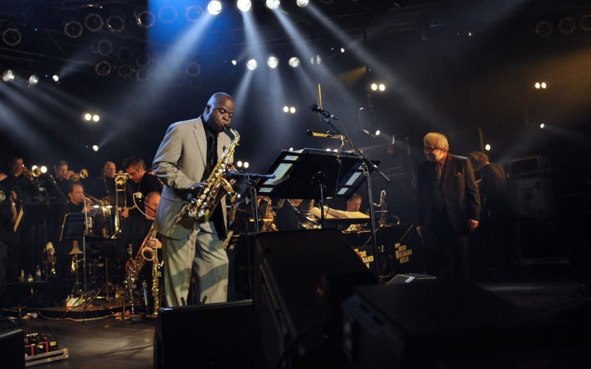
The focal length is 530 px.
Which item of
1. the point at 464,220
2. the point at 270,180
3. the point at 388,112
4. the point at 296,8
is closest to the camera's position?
the point at 270,180

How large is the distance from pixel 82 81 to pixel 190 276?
11.3 metres

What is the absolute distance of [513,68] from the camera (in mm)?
12047

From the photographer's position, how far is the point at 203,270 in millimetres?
4719

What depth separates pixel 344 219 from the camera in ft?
25.2

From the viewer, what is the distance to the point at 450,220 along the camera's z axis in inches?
245

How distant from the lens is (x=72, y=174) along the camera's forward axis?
38.3 feet

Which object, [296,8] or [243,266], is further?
[296,8]

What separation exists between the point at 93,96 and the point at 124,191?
20.6 feet

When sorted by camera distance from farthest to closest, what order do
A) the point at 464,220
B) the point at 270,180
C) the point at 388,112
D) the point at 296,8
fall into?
the point at 388,112 > the point at 296,8 > the point at 464,220 > the point at 270,180

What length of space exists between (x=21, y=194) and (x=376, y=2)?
26.8ft

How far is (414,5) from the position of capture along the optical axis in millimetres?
10703

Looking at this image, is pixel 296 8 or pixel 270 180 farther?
pixel 296 8

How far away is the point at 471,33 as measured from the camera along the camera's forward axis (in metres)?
11.8

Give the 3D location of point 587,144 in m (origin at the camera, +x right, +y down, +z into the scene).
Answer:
(6.42, -0.88, 11.67)

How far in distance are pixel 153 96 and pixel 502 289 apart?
10.3 meters

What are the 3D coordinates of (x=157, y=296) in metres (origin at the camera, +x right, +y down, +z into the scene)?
(-1.94, 1.57, 7.48)

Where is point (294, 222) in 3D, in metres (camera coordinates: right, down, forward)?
(-0.02, 0.63, 8.69)

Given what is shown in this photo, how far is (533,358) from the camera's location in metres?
1.58

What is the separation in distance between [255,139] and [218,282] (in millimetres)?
11280

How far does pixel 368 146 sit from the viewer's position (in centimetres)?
1296

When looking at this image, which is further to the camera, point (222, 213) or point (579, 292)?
point (579, 292)

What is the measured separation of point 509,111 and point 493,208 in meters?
3.29
